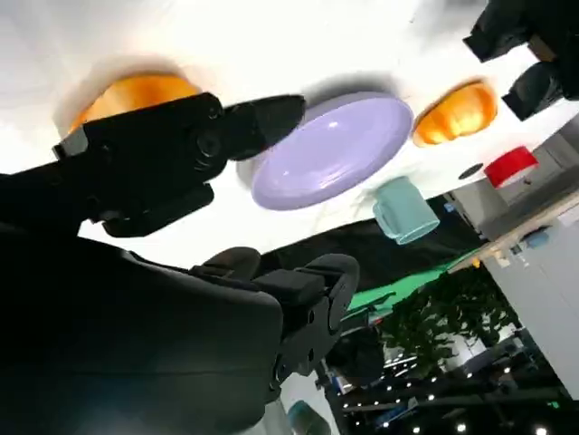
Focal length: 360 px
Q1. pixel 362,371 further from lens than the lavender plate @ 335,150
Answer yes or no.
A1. yes

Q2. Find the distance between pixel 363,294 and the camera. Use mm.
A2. Depth: 1082 mm.

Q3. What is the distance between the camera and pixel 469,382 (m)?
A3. Roughly 5.086 m from the viewpoint.

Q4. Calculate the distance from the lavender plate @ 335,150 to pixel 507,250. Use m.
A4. Approximately 2.361 m.

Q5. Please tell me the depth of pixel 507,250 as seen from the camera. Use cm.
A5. Around 232.5 cm.

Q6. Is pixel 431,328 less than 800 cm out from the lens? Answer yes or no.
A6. yes

